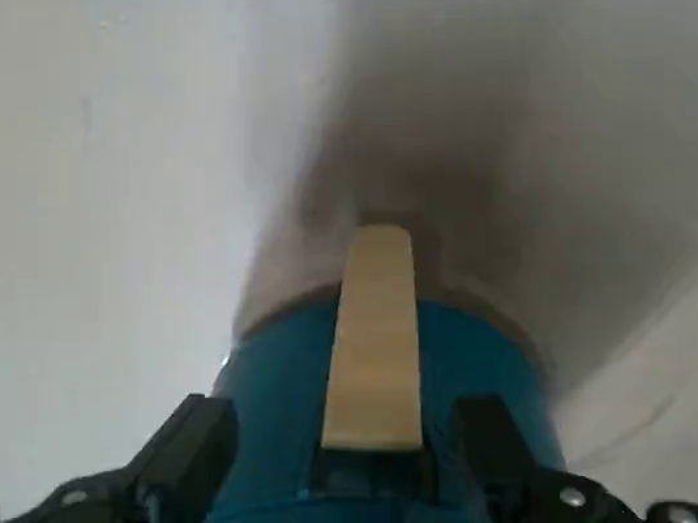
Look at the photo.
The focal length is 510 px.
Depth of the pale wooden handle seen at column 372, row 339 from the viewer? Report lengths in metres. 0.202 metres
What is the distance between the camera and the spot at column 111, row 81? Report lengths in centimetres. 24.4 centimetres
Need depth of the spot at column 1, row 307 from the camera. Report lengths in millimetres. 340 millimetres
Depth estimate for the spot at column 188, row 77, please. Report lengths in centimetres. 24.0 centimetres
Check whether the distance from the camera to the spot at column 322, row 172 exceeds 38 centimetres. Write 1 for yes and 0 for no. 0
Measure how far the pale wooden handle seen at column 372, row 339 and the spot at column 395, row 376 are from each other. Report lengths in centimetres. 1.9 centimetres
